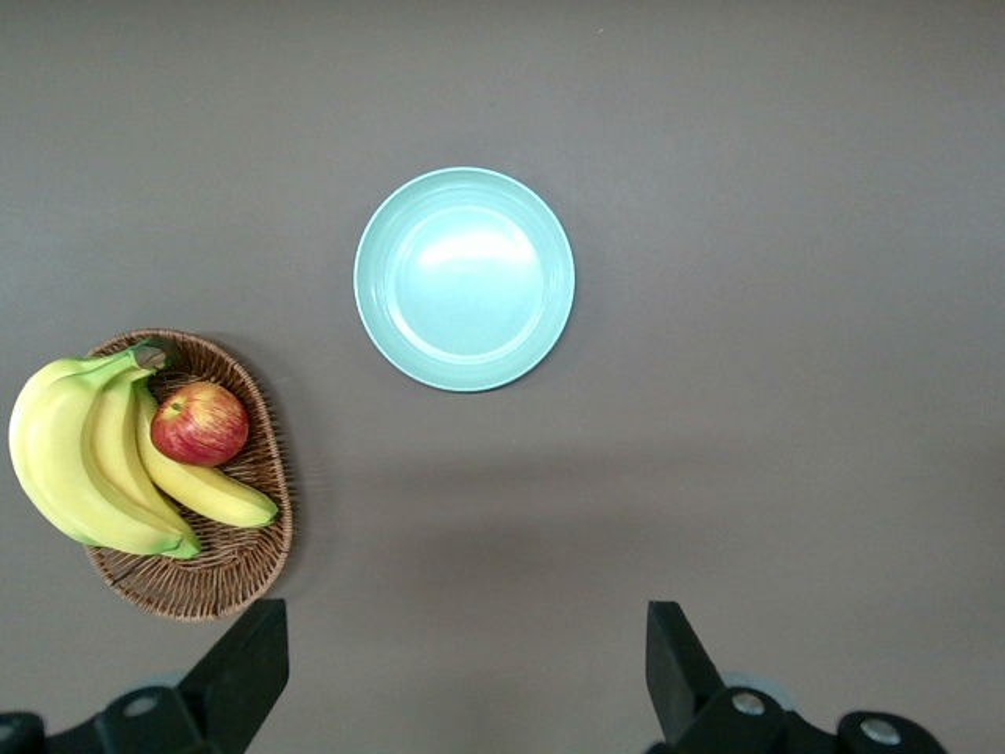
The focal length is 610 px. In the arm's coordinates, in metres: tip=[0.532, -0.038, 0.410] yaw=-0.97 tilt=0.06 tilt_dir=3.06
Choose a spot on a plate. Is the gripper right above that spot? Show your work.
Plate: pixel (462, 281)
Going straight down, the gripper lands at: (513, 391)
Offset right in the picture ≈ -0.045 m
Offset up in the picture ≈ 0.102 m
Picture right, in the arm's axes = (cos(yaw), sin(yaw)) = (cos(-0.97), sin(-0.97)) = (0.565, -0.825)
Picture up, in the arm's axes = (-sin(yaw), cos(yaw)) = (0.825, 0.565)
Move = offset right × picture right + offset up × picture up = -0.045 × (0.565, -0.825) + 0.102 × (0.825, 0.565) = (0.059, 0.095) m
Target = tip + move = (0.532, -0.038) + (0.059, 0.095) = (0.591, 0.057) m
Distance to move = √(0.059² + 0.095²) = 0.112 m
Lined up (within 0.02 m)? 0.112 ≥ 0.02, so no
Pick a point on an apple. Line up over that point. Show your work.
Apple: pixel (198, 421)
Going straight down, the gripper lands at: (513, 391)
Offset right in the picture ≈ -0.264 m
Offset up in the picture ≈ -0.012 m
Picture right, in the arm's axes = (cos(yaw), sin(yaw)) = (cos(-0.97), sin(-0.97)) = (0.565, -0.825)
Picture up, in the arm's axes = (-sin(yaw), cos(yaw)) = (0.825, 0.565)
Move = offset right × picture right + offset up × picture up = -0.264 × (0.565, -0.825) + (-0.012) × (0.825, 0.565) = (-0.159, 0.211) m
Target = tip + move = (0.532, -0.038) + (-0.159, 0.211) = (0.373, 0.173) m
Distance to move = √((-0.159)² + 0.211²) = 0.264 m
Lined up before the move (within 0.02 m)? 0.264 ≥ 0.02, so no
